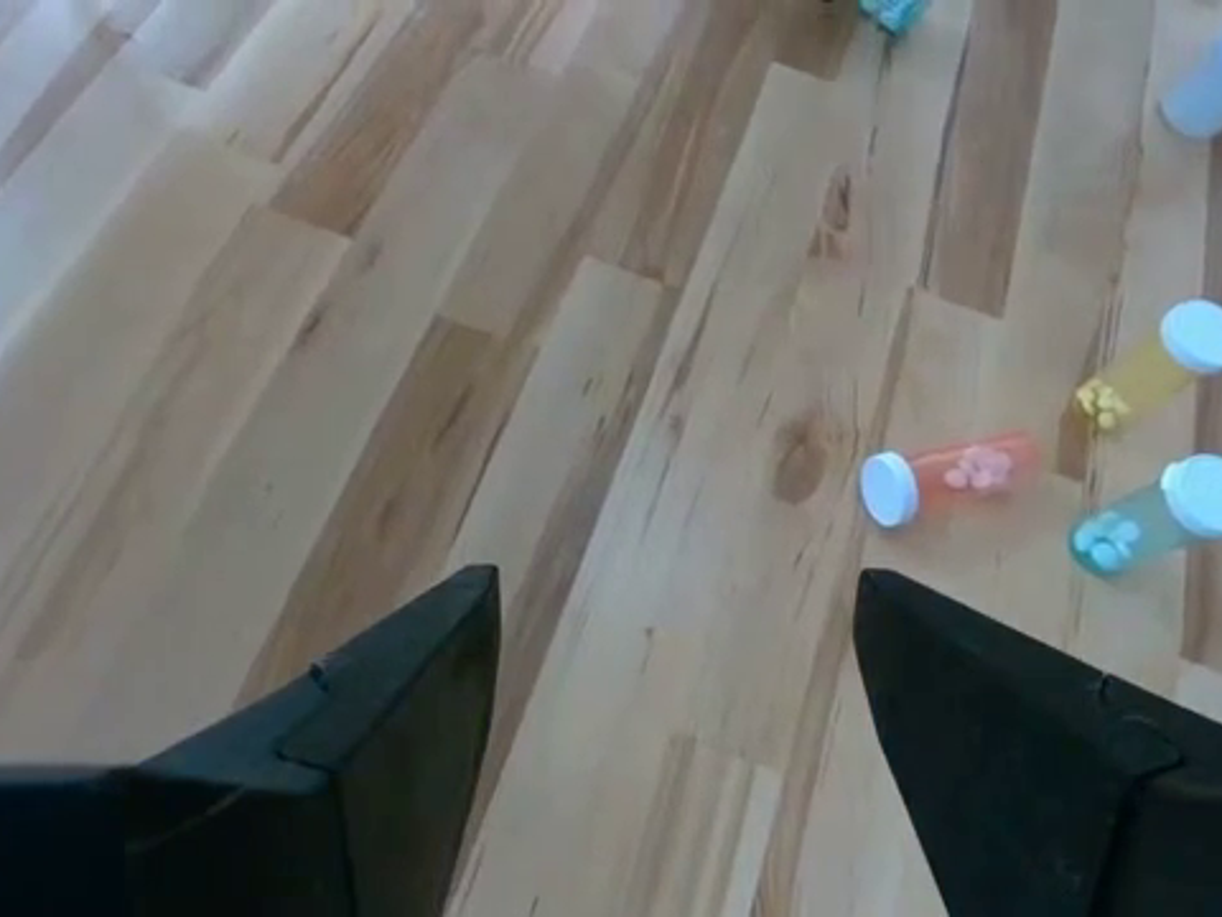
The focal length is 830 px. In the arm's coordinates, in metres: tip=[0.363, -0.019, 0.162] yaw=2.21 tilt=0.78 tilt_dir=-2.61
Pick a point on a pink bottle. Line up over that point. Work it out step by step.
Pink bottle: at (978, 469)
Spot straight below the gripper: (591, 745)
Offset right in the image ≈ 0.149 m
Offset up in the image ≈ 0.103 m
Image right, in the arm's axes = (cos(yaw), sin(yaw)) = (cos(2.21), sin(2.21)) = (-0.597, 0.803)
Image up, in the arm's axes = (-sin(yaw), cos(yaw)) = (-0.803, -0.597)
Move = offset right × image right + offset up × image up = 0.149 × (-0.597, 0.803) + 0.103 × (-0.803, -0.597) = (-0.172, 0.058) m
Target = tip + move = (0.363, -0.019) + (-0.172, 0.058) = (0.191, 0.039) m
Distance to move = √((-0.172)² + 0.058²) = 0.182 m
Lined up before the move (within 0.02 m)? 0.182 ≥ 0.02, so no
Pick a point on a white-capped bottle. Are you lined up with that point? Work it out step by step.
White-capped bottle: at (1205, 110)
Spot straight below the gripper: (591, 745)
Offset right in the image ≈ 0.293 m
Offset up in the image ≈ 0.293 m
Image right, in the arm's axes = (cos(yaw), sin(yaw)) = (cos(2.21), sin(2.21)) = (-0.597, 0.803)
Image up, in the arm's axes = (-sin(yaw), cos(yaw)) = (-0.803, -0.597)
Move = offset right × image right + offset up × image up = 0.293 × (-0.597, 0.803) + 0.293 × (-0.803, -0.597) = (-0.410, 0.060) m
Target = tip + move = (0.363, -0.019) + (-0.410, 0.060) = (-0.047, 0.041) m
Distance to move = √((-0.410)² + 0.060²) = 0.414 m
Lined up (within 0.02 m)? 0.414 ≥ 0.02, so no
